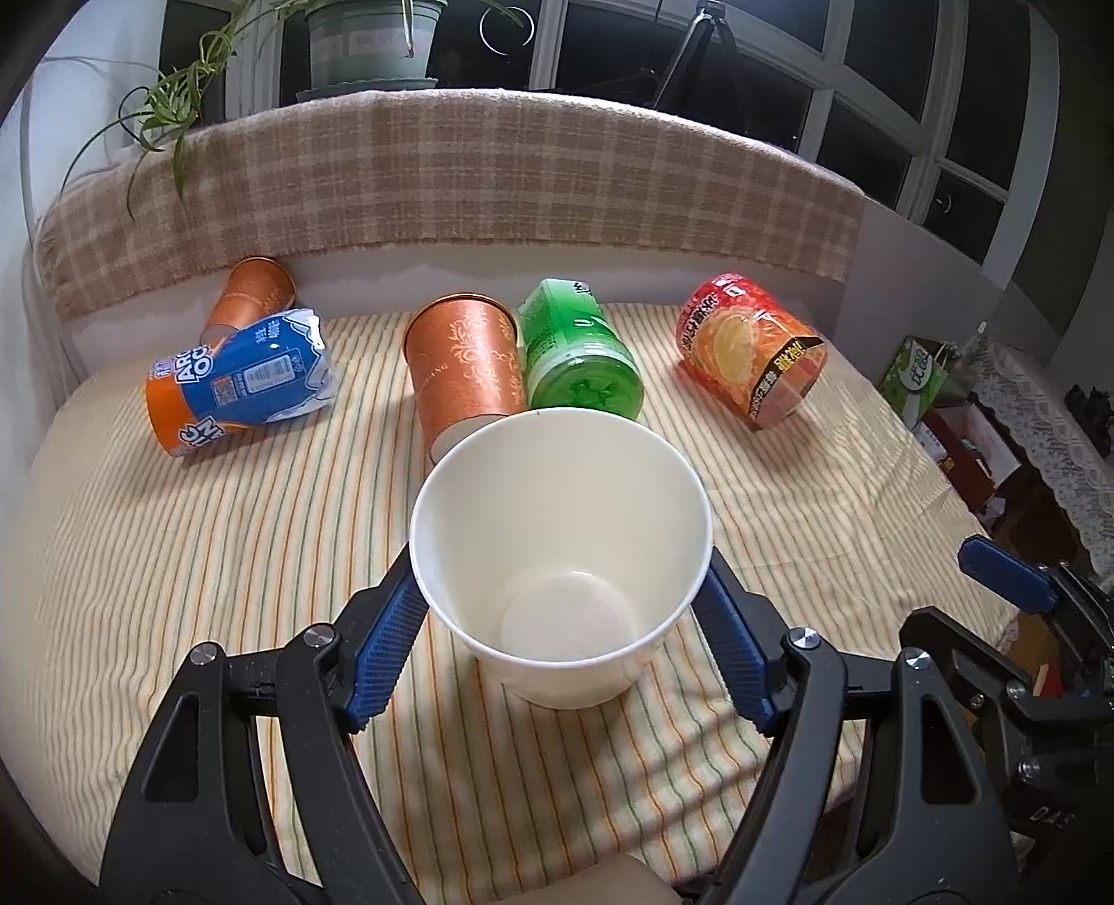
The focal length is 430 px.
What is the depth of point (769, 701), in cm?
6.0
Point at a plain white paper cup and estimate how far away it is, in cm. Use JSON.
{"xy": [562, 529], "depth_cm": 14.7}
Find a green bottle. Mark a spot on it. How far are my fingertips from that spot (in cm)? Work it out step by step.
Where the fingertips would meet: pixel (557, 552), depth ≈ 13.1 cm
Green bottle: pixel (578, 363), depth ≈ 21.3 cm
Forward = object depth - fingertip depth = 21.3 - 13.1 = 8.2 cm
Right of the fingertips ≈ 1.0 cm
Down from the fingertips ≈ -7.4 cm
Total distance = √(forward² + right² + down²) = √(8.2² + 1.0² + (-7.4)²) = 11.1 cm
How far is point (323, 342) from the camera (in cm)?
21.8
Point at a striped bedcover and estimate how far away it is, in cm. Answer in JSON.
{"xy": [450, 774], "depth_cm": 12.0}
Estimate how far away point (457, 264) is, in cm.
33.6
